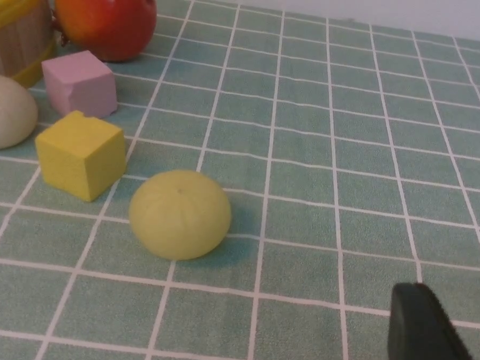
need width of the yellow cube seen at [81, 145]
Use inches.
Around 2.1 inches.
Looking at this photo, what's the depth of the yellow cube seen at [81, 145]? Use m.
Around 0.279 metres.
